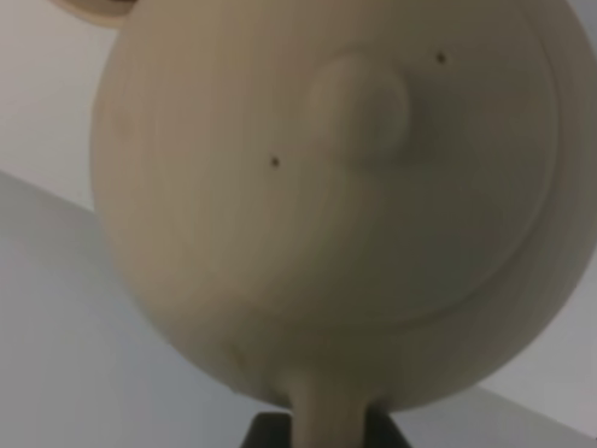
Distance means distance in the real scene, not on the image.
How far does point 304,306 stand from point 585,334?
202 mm

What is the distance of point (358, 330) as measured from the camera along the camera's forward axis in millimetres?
103

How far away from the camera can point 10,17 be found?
0.287 m

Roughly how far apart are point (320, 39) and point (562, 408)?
254mm

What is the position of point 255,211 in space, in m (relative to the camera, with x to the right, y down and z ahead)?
(-0.006, -0.002, 0.100)

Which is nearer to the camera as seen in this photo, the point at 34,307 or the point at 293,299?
the point at 293,299

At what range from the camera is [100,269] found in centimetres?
35.5

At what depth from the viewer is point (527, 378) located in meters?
0.300

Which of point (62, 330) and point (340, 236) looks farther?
point (62, 330)

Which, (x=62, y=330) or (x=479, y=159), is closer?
(x=479, y=159)

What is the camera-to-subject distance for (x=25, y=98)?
322 mm

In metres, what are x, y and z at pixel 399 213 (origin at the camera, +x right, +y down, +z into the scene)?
(0.014, -0.001, 0.100)

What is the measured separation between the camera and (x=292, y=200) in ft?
0.327

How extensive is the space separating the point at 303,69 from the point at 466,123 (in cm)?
2.4

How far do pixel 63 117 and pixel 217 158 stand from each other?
9.39 inches

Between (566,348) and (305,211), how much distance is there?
0.212m

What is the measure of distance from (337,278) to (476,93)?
3.2cm

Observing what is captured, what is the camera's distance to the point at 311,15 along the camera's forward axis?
9.9 cm

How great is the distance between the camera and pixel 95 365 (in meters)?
0.344

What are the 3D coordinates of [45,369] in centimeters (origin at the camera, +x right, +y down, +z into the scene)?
(-11.7, 6.7, 34.1)

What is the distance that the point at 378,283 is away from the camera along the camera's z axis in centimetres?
10.1
